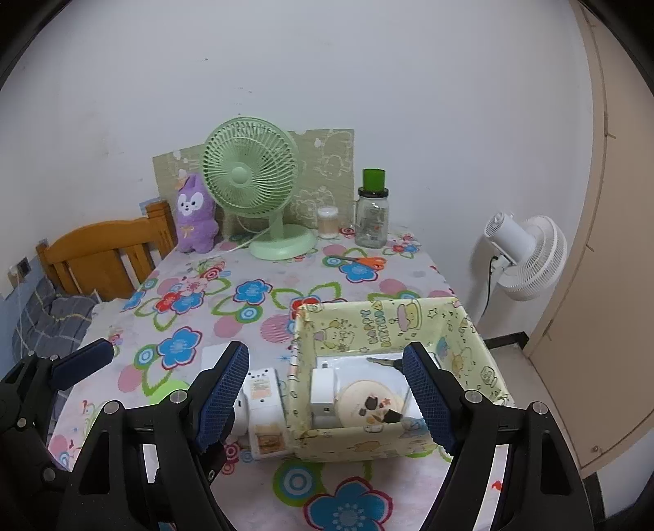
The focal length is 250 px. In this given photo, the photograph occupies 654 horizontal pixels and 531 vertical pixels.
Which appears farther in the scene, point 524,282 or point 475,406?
point 524,282

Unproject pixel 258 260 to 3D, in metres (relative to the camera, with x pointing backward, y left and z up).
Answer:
(-0.578, 0.155, 0.045)

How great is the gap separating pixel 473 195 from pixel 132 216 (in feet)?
3.727

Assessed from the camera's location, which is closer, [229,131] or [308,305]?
[308,305]

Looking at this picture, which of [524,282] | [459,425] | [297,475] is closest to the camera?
[459,425]

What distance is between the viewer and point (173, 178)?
611 millimetres

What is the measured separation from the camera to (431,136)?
578mm

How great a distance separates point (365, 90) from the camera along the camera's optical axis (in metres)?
0.513

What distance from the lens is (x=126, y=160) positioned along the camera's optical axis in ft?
1.799

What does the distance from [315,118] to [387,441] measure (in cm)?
67.6

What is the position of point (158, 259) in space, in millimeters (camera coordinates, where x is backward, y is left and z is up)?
(-746, 585, 72)

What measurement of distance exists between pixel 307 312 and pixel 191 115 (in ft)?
2.123

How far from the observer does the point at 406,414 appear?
0.226 m

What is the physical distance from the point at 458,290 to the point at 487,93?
72.7 cm

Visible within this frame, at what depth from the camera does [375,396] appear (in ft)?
0.845

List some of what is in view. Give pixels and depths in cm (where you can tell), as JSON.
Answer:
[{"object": "purple plush", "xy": [195, 215], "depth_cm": 58.5}, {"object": "white charger", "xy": [324, 388], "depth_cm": 25.3}, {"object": "white floor fan", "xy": [527, 257], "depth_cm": 56.2}, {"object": "counter", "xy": [262, 319], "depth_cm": 41.2}, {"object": "glass jar", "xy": [372, 221]}, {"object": "white power strip", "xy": [262, 404], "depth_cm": 26.0}]

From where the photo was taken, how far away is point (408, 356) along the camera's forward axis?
0.109 meters

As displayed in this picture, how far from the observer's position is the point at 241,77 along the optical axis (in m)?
0.471
